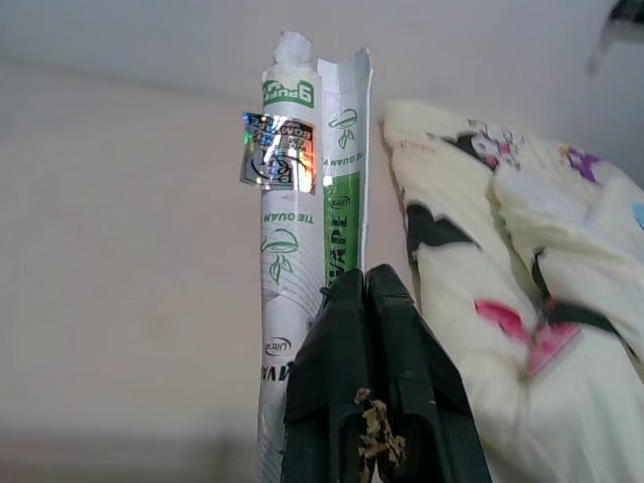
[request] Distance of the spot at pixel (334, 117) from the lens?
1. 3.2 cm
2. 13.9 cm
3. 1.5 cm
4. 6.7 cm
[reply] 2
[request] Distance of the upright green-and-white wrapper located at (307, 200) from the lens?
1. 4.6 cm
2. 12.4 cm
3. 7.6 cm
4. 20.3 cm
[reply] 2
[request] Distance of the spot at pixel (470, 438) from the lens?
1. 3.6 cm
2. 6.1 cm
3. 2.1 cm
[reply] 2
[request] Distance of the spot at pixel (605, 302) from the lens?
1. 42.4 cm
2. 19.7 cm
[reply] 1
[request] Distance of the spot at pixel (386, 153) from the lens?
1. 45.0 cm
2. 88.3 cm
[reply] 2
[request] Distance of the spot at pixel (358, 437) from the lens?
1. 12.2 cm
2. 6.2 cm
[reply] 2
